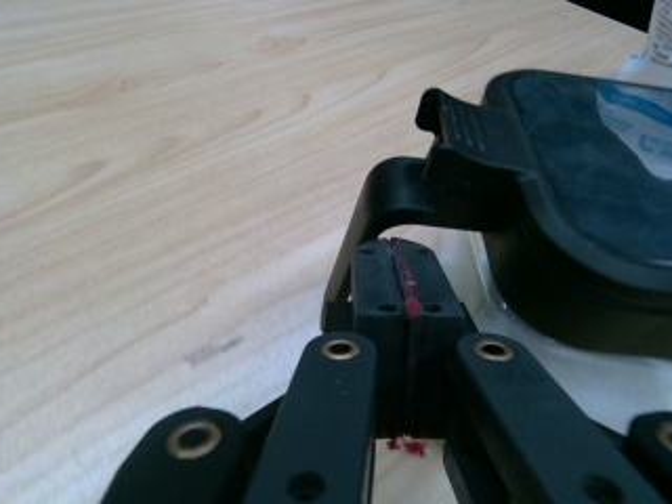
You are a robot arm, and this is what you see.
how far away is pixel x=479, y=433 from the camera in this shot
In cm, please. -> Around 6.3 cm.
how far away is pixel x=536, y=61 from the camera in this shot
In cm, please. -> Around 33.4 cm.
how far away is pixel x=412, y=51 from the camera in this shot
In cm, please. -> Around 32.1 cm.
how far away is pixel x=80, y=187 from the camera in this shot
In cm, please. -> Around 19.4 cm.
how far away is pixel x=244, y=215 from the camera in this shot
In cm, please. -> Around 19.4 cm.
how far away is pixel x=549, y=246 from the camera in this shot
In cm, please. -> Around 8.2 cm.
